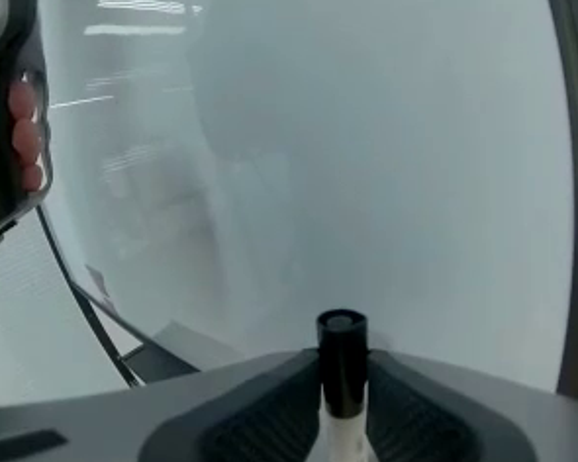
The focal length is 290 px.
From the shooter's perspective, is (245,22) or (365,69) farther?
(245,22)

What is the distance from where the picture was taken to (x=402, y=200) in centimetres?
10.9

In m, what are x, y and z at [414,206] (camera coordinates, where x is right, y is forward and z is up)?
(0.048, 0.106, 0.009)

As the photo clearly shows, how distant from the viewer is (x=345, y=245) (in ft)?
0.442

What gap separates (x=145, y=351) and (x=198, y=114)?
357 millimetres

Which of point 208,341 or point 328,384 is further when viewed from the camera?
point 208,341

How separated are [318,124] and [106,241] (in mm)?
370

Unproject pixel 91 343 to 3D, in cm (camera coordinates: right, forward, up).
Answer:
(-65.6, 89.0, -37.2)

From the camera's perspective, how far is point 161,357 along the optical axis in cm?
37.2

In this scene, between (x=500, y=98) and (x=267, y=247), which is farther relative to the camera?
(x=267, y=247)

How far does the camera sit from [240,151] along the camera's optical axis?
155mm

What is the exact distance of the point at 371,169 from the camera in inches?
4.42

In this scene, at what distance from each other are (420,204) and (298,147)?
0.195 feet

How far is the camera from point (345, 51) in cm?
10.1

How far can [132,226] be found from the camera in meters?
0.296

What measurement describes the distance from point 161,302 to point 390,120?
12.15 inches

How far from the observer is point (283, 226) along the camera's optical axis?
0.513ft

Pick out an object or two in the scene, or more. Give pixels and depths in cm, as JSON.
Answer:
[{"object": "whiteboard marker", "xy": [343, 441], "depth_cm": 11.2}]
